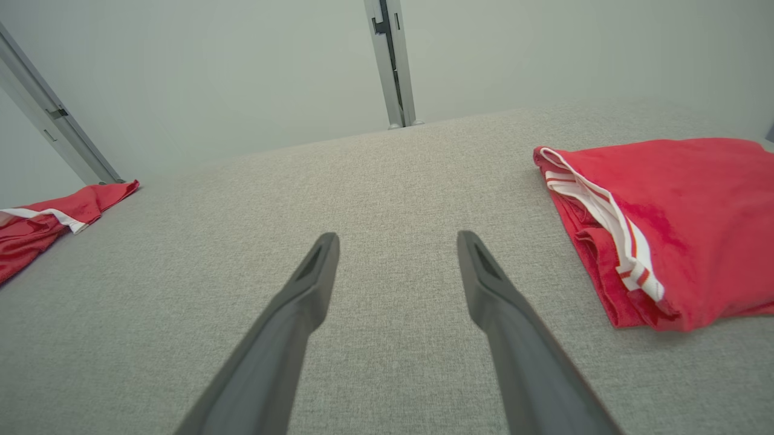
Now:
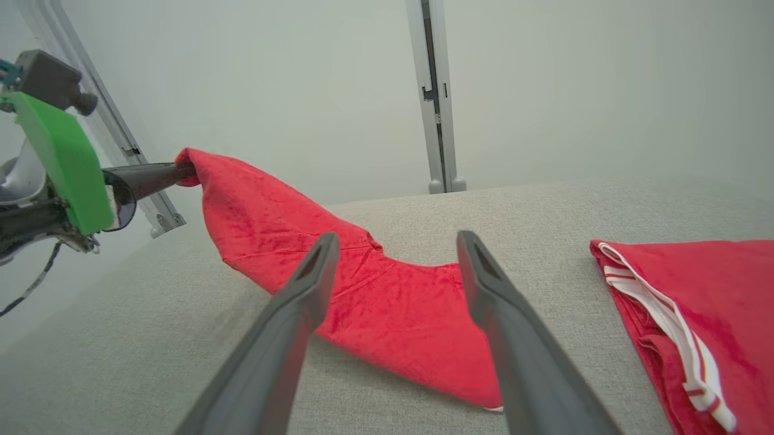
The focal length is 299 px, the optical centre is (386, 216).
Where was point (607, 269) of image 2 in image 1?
[548, 174]
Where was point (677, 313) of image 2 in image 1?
[612, 203]
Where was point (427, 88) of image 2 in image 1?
[377, 19]
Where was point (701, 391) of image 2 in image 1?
[632, 268]
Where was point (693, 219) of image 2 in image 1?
[637, 129]
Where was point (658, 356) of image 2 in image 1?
[593, 245]
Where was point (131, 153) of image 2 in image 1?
[57, 115]
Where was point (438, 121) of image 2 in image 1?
[391, 56]
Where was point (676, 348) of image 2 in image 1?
[610, 236]
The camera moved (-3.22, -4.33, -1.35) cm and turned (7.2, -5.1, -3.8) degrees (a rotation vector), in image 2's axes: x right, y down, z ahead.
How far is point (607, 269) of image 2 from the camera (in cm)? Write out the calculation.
In image 1: (548, 174)
Lens distortion: small
With the camera's turn undone = (548, 174) rotated by (-7.2, 5.1, 3.8) degrees = (584, 223)
Shift in y = 223 - 269 = -46 px
Pixels from centre = 223 - 216 = 7 px
Depth = (focal length * move down - pixels from centre * move ahead) / shift = (299 * (-4.33) - 7 * (-1.35)) / (-46) = (-1294.67 - (-9.45)) / (-46) = -1285.22 / (-46) = 27.9 cm
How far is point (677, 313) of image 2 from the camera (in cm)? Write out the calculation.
In image 1: (612, 203)
Lens distortion: too large to triangulate
Estimated depth ~ 20.5 cm
